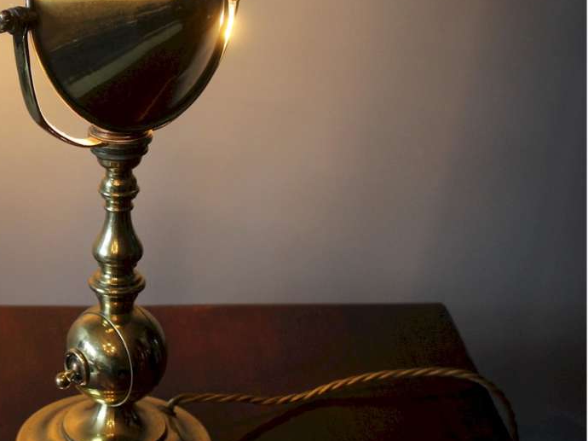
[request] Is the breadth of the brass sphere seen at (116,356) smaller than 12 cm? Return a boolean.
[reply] true
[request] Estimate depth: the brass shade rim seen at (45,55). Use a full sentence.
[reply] From the lens, the brass shade rim seen at (45,55) is about 98.0 cm away.
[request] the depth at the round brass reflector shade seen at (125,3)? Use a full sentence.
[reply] Relative to the camera, the round brass reflector shade seen at (125,3) sits at a depth of 97.9 cm.
